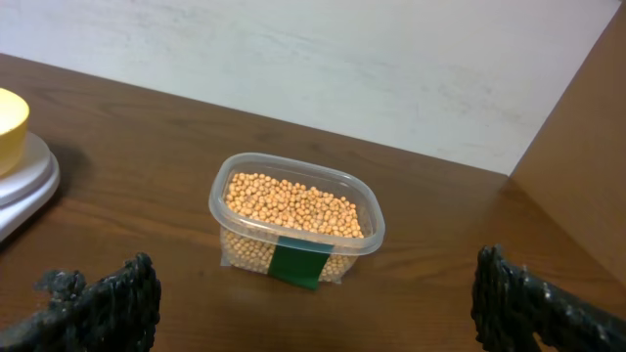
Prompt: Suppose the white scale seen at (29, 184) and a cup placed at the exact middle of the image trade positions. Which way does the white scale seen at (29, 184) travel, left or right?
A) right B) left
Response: A) right

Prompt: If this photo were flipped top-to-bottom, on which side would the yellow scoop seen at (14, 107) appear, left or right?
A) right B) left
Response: B) left

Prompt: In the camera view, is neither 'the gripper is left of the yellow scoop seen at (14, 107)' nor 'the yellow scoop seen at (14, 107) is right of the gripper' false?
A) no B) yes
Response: A) no

